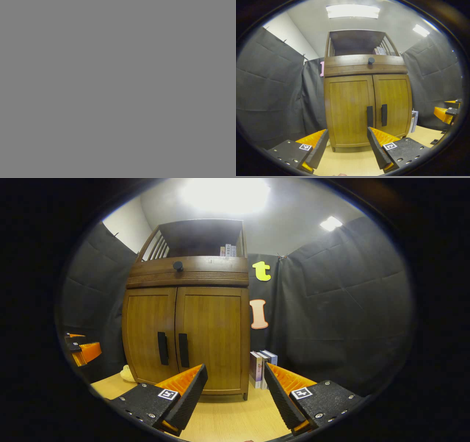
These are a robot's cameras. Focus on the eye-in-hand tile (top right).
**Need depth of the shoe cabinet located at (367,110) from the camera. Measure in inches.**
The camera is 14.0 inches from the shoe cabinet located at (367,110).

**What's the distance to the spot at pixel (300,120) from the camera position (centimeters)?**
Depth: 83.9 centimeters.

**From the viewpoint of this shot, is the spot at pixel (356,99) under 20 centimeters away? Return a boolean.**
false

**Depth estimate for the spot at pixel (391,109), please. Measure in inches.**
Estimated at 14.6 inches.

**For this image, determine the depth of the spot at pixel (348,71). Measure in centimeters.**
I'd estimate 40.7 centimeters.

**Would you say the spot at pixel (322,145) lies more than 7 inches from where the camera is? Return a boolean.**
false

